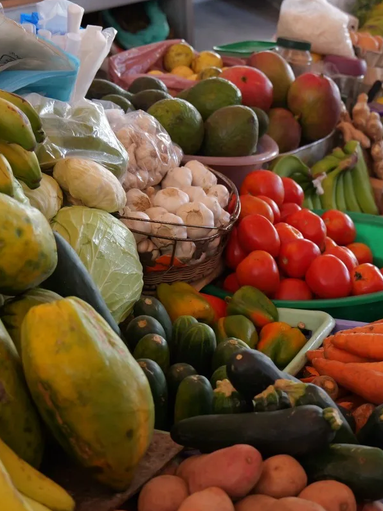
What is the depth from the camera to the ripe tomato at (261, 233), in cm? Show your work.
Edges: (236, 235), (278, 235)
Actual span parallel to the image plane ≈ 6.8 cm
Span in the image = 278 − 236 = 42 px
Focal length ≈ 1070 px
Depth = focal length × actual span ÷ span in the image = 1070 × 6.8 ÷ 42 = 173.2 cm
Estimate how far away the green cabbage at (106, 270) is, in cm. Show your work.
Edges: (60, 208), (130, 311)
Actual span parallel to the image plane ≈ 17.7 cm
Span in the image = √((130 − 60)² + (311 − 208)²) = 125 px
Depth = focal length × actual span ÷ span in the image = 1070 × 17.7 ÷ 125 = 151.5 cm
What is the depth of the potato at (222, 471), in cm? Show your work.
Edges: (186, 482), (262, 460)
Actual span parallel to the image plane ≈ 8.9 cm
Span in the image = √((262 − 186)² + (482 − 460)²) = 79 px
Depth = focal length × actual span ÷ span in the image = 1070 × 8.9 ÷ 79 = 120.5 cm
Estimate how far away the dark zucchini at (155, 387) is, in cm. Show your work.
Edges: (147, 358), (166, 430)
Actual span parallel to the image plane ≈ 9.5 cm
Span in the image = √((166 − 147)² + (430 − 358)²) = 74 px
Depth = focal length × actual span ÷ span in the image = 1070 × 9.5 ÷ 74 = 137.4 cm
